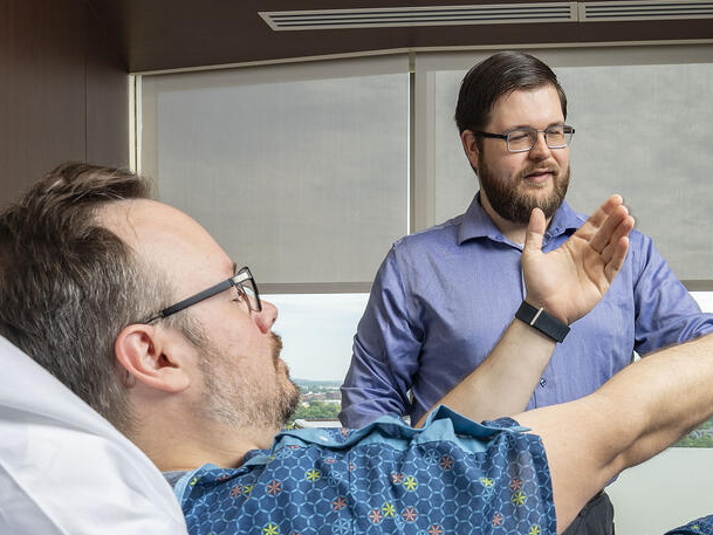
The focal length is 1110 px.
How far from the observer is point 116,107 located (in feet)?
15.0

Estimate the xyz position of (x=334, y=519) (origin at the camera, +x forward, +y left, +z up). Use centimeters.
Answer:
(89, 2, -20)

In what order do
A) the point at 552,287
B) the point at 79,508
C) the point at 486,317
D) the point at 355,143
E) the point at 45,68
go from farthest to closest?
1. the point at 355,143
2. the point at 45,68
3. the point at 486,317
4. the point at 552,287
5. the point at 79,508

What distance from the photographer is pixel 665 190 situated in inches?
161

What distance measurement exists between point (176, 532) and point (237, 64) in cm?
394

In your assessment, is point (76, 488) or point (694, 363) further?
point (694, 363)

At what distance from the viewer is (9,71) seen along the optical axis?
3487 millimetres

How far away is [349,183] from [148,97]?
3.13ft

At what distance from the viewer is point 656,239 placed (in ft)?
13.5

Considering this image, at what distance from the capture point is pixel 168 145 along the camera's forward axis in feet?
15.6

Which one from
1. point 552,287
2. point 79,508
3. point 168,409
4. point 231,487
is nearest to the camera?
point 79,508

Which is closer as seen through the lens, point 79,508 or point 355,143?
point 79,508

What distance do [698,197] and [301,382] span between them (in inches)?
70.1

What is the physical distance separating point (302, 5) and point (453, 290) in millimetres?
2143

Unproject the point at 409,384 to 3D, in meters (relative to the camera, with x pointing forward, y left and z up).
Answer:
(1.91, -0.09, -0.20)

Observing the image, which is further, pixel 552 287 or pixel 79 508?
pixel 552 287

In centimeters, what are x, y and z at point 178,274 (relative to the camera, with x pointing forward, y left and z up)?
(113, 17, -1)

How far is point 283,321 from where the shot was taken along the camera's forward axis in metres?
4.62

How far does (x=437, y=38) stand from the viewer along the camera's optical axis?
4112 millimetres

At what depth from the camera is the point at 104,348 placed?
1091mm

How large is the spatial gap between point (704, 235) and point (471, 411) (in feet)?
9.63

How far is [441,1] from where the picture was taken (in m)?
3.67

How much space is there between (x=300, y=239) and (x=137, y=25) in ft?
3.33
